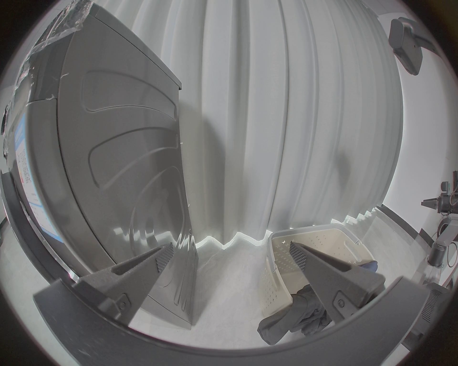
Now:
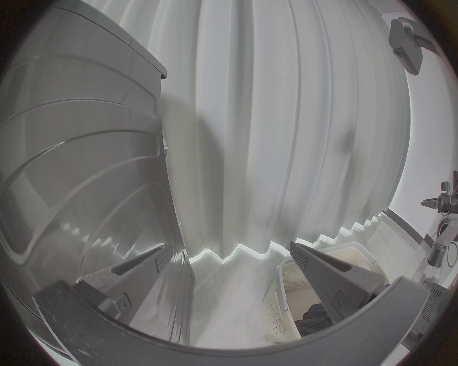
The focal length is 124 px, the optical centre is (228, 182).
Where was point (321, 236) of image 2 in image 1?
[313, 225]
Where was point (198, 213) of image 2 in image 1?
[202, 201]
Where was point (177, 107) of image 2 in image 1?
[188, 111]
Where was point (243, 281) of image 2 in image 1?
[241, 263]
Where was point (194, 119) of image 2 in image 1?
[200, 121]
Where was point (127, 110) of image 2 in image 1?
[162, 116]
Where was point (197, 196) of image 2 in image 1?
[202, 186]
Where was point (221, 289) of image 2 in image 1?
[221, 270]
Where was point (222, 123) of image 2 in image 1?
[224, 125]
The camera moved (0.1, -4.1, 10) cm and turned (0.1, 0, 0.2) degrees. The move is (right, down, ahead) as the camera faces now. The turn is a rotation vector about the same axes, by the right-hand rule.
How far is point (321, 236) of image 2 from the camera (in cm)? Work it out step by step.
Same point in image 1: (313, 225)
Lens distortion: too large to triangulate
Depth by eye ~ 75.0 cm
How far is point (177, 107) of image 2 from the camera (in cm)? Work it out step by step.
Same point in image 1: (188, 111)
Lens distortion: too large to triangulate
Depth by eye ~ 35.3 cm
